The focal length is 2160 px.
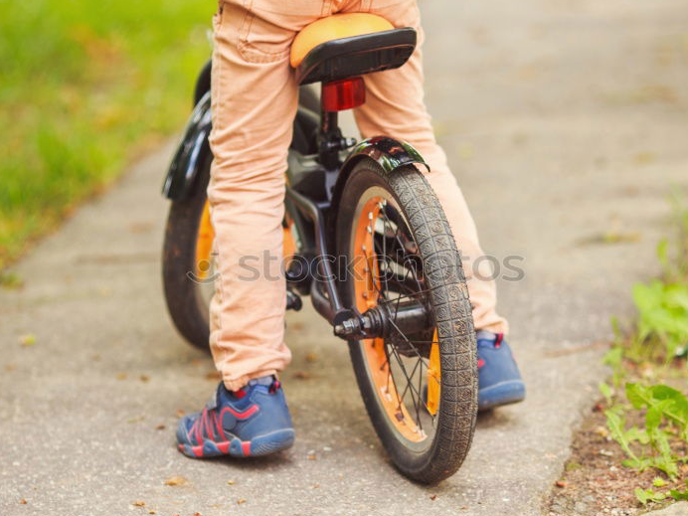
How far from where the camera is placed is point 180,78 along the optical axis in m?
12.1

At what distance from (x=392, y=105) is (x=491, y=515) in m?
1.12

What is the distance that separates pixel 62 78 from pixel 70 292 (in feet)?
14.2

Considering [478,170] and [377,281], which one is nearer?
[377,281]

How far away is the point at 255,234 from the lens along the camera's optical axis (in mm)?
5060

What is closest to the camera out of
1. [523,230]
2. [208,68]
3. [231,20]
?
[231,20]

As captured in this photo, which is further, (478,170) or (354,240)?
(478,170)

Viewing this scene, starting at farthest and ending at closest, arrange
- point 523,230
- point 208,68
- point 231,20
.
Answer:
point 523,230
point 208,68
point 231,20

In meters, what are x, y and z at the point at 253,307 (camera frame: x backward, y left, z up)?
(-5.10, 0.21, -0.12)

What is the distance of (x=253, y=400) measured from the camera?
5.14 meters

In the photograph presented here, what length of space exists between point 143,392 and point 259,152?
50.9 inches

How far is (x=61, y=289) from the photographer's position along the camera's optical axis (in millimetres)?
7611

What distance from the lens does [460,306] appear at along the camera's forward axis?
14.7 feet

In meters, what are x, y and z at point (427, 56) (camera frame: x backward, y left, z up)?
(-13.29, -0.51, 1.24)

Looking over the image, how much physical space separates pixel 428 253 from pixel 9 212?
4.52 metres

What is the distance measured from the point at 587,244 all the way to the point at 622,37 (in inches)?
224

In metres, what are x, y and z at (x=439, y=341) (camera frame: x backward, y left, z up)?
(-4.51, -0.20, -0.17)

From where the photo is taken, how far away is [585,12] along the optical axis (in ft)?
48.2

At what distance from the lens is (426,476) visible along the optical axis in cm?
483

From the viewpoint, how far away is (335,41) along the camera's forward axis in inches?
177

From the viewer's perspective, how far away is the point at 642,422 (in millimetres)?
5478

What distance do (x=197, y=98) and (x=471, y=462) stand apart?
149cm

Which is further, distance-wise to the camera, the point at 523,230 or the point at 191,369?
the point at 523,230
